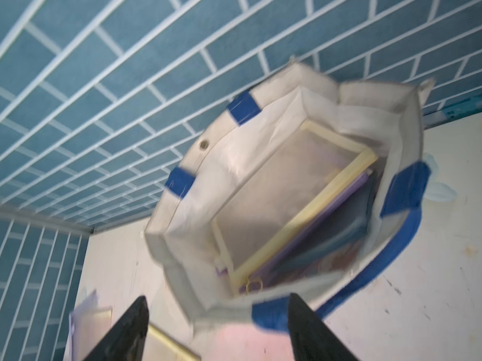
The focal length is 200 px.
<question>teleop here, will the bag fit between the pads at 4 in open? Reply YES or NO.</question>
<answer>NO.</answer>
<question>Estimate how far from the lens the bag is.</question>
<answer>I'd say 12.7 in.</answer>
